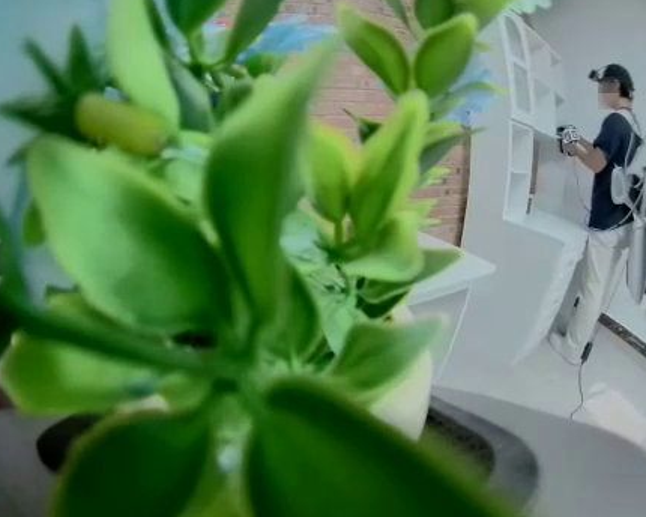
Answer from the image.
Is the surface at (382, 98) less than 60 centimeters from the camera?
Nope.

